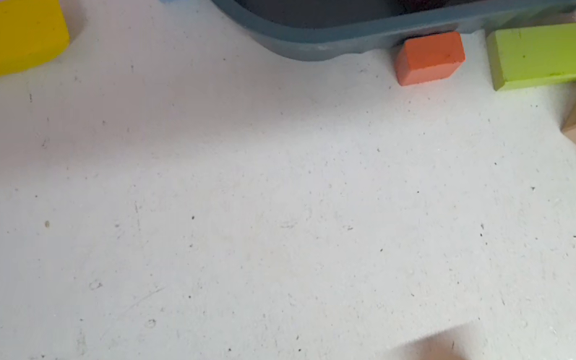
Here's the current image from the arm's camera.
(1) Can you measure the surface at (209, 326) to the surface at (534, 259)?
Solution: Around 16.5 cm, point to point.
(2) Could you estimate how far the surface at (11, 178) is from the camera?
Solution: About 25.7 cm from the camera.
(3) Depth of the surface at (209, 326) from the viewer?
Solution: The surface at (209, 326) sits about 24.8 cm away.
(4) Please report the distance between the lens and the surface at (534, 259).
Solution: It's 24.1 cm away.
